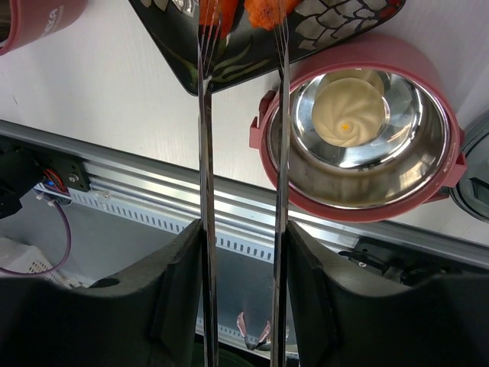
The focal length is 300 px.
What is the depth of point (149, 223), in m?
0.50
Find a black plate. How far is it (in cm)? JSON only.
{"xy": [319, 23], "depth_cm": 21.8}
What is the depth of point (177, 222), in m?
0.47
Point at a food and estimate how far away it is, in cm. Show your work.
Position in the image: (348, 112)
Opposite edges: (312, 112), (384, 112)
Span in the image = 384 - 312 = 72 px
Real span ≈ 5.7 cm
Depth = focal length * real span / span in the image = 300 * 5.7 / 72 = 23.8 cm
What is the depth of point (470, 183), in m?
0.27
